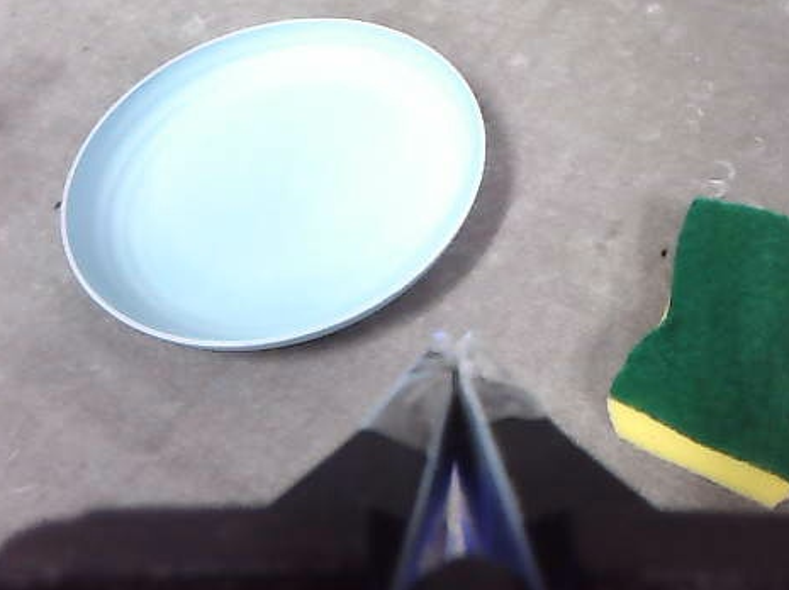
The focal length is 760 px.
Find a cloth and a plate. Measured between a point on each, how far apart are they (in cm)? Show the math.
Cloth: at (740, 341), depth ~ 27.5 cm
Plate: at (275, 180), depth ~ 38.0 cm
Gap across the image ~ 20.1 cm
Depth gap = 38.0 - 27.5 = 10.5 cm
Total distance = sqrt(gap across the image**2 + depth gap**2) = sqrt(20.1**2 + 10.5**2) = 22.7 cm
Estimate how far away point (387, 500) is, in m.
0.080
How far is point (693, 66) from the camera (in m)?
0.406
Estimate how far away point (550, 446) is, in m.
0.093
